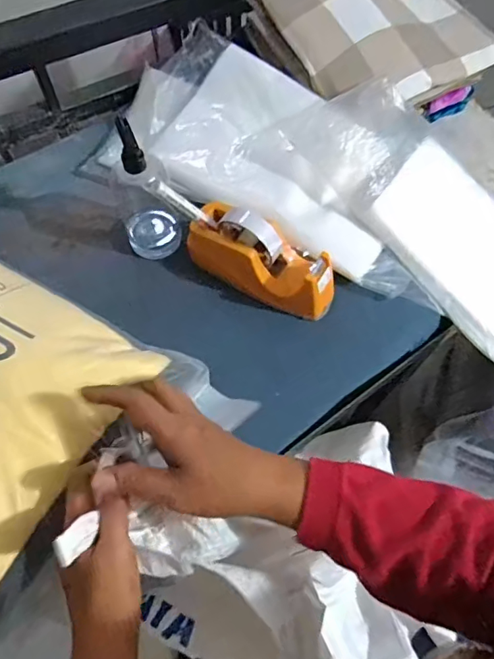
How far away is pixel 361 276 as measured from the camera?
2.156ft

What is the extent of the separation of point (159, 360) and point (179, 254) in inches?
10.36

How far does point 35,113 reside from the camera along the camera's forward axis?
774mm

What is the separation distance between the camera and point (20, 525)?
1.254 ft

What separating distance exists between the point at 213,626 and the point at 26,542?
0.155 m

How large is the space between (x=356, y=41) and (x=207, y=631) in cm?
76.0

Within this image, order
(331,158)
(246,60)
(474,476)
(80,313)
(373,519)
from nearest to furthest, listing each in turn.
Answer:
(373,519) → (80,313) → (331,158) → (246,60) → (474,476)

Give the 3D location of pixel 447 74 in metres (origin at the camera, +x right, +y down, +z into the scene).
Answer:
(0.321, -0.409, 0.786)

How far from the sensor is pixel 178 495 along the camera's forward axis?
1.070 feet

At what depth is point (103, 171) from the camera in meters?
0.740

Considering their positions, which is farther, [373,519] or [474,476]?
[474,476]

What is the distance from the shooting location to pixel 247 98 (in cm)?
73.5

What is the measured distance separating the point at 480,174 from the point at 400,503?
0.712 m

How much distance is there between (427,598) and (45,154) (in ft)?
2.511

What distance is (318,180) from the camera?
0.682 m

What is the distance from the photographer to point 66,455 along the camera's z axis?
405 mm

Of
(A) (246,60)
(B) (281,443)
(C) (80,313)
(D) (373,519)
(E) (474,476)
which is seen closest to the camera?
(D) (373,519)

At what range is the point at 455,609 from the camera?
1.020 ft

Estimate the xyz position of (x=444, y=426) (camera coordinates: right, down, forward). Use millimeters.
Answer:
(339, 167, 863)

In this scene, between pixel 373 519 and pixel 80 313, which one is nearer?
pixel 373 519

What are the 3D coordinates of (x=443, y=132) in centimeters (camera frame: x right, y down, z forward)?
(34.0, -34.1, 85.3)

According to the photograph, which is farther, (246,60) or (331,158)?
(246,60)

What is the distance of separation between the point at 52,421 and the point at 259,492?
187 mm
